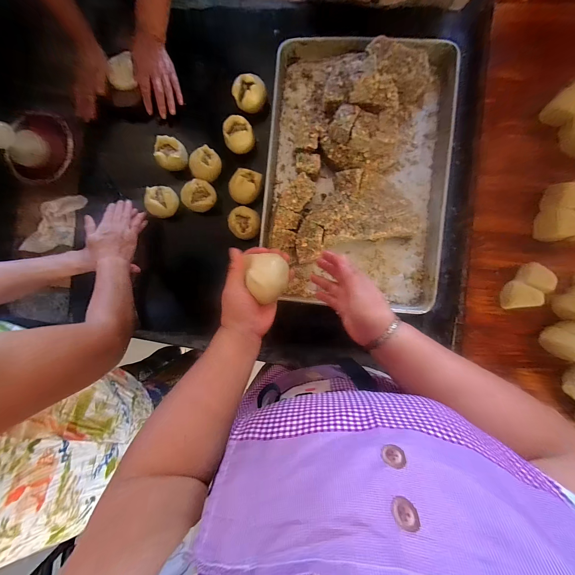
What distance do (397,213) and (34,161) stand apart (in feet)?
2.906

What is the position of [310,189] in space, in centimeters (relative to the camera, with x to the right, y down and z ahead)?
(5.3, -22.6, 57.3)

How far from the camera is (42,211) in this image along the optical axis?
0.626 meters

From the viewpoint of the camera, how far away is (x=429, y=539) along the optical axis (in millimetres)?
145

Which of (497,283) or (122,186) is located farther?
(122,186)

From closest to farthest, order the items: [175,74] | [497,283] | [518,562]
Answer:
[518,562] → [497,283] → [175,74]

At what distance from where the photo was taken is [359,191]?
55.6cm

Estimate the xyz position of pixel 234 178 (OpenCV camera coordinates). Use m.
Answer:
(-0.123, -0.253, 0.579)

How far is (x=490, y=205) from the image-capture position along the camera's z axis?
1.967 ft

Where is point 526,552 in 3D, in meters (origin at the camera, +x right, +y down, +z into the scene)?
(0.131, 0.146, 0.137)

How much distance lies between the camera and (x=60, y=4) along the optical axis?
0.553 metres

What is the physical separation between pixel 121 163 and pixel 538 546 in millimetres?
951

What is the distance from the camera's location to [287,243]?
0.571 meters

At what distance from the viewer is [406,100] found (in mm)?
546

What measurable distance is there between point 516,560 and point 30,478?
0.528 m

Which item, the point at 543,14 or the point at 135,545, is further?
the point at 543,14

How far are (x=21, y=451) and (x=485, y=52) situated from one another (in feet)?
3.659

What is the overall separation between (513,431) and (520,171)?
1.974 feet

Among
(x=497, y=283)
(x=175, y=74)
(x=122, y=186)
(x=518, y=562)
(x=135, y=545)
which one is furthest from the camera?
(x=122, y=186)

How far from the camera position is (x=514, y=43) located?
64.1 centimetres

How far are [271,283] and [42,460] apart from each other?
16.15 inches

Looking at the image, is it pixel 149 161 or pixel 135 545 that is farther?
pixel 149 161

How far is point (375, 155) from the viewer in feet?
1.840
